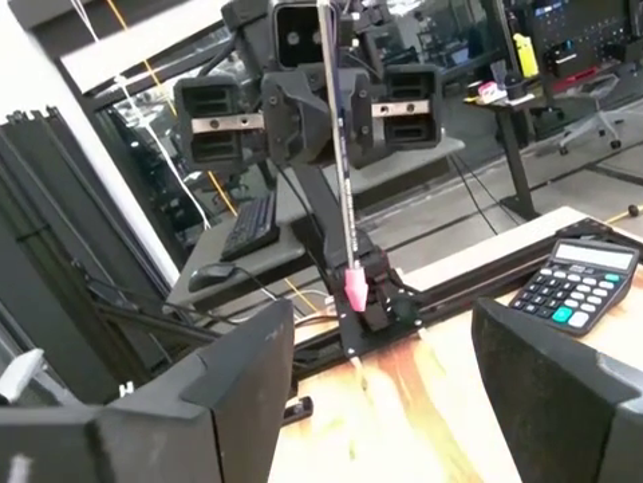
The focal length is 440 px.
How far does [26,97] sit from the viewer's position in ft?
10.065

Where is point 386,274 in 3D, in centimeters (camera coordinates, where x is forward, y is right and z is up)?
(65.3, 9.9, -5.0)

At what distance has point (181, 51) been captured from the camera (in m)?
3.391

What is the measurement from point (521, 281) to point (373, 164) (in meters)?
0.556

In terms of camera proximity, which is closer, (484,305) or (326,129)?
(484,305)

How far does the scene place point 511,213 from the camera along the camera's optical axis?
2.794 m

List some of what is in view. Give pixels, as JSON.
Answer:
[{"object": "pencil", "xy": [344, 160]}]

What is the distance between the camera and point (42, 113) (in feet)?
10.015

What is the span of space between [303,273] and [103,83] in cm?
315.4

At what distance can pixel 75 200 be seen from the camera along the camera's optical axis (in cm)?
293.7

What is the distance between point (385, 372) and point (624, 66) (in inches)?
85.83

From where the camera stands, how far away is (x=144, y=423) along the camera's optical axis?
0.140ft

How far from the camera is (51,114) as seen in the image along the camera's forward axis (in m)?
3.112

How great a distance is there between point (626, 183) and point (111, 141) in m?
3.672

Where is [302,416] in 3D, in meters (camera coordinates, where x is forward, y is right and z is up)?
(0.580, -0.025, -0.233)

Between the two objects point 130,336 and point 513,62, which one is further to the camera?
point 513,62

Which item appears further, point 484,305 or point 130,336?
point 130,336

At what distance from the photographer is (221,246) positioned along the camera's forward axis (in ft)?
4.046
